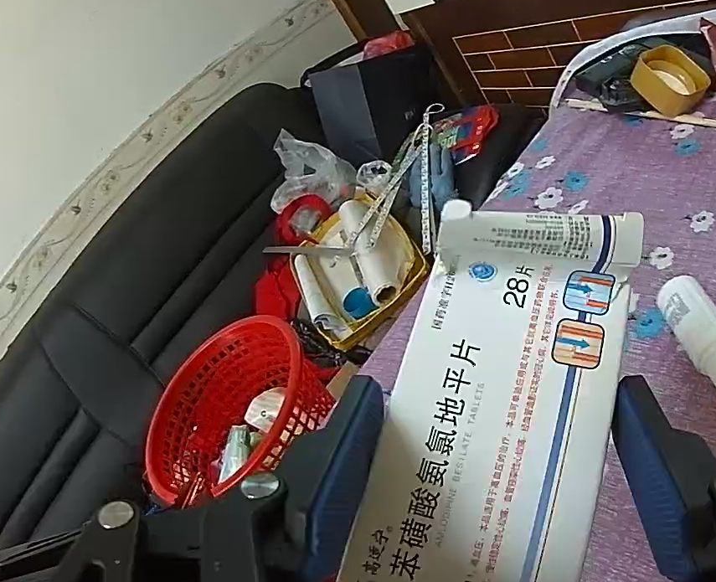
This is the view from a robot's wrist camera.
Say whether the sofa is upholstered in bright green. No, the sofa is black.
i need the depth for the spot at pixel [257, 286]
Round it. 4ft
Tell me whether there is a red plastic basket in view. Yes, there is.
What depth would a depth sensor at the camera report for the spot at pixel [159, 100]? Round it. 5ft
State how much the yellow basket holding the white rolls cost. I can't tell from the photo what the yellow basket cost.
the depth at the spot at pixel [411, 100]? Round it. 4ft
